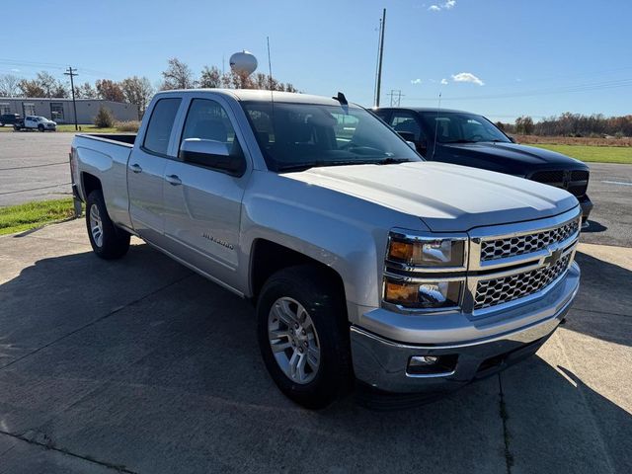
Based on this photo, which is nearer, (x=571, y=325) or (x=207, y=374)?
(x=207, y=374)

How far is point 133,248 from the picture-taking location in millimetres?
6285

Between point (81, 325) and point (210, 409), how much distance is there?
1739mm

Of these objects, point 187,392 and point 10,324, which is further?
point 10,324

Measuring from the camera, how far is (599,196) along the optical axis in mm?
11844

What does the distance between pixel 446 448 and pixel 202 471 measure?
132 cm

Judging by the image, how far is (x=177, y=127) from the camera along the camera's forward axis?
407 centimetres

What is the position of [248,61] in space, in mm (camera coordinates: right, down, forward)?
(-3934, -10195, 27031)

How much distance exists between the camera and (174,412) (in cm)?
283

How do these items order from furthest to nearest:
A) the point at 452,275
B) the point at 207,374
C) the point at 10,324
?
1. the point at 10,324
2. the point at 207,374
3. the point at 452,275

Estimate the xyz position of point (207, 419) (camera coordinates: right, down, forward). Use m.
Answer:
(-0.65, 1.09, 2.77)

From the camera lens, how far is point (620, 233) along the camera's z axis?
7.73 meters

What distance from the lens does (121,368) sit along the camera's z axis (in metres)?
3.29

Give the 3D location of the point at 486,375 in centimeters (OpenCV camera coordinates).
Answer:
(91, 74, 248)

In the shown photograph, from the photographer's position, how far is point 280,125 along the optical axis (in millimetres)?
3486

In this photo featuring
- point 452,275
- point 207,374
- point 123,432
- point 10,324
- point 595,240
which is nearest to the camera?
point 452,275

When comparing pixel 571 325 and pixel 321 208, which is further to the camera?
pixel 571 325

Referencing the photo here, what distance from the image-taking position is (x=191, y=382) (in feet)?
10.3

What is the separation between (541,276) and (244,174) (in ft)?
6.44

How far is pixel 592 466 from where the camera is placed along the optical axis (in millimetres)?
2469

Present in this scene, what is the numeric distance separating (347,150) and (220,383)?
6.48 ft

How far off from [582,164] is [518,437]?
4.94 metres

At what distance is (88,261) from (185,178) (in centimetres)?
269
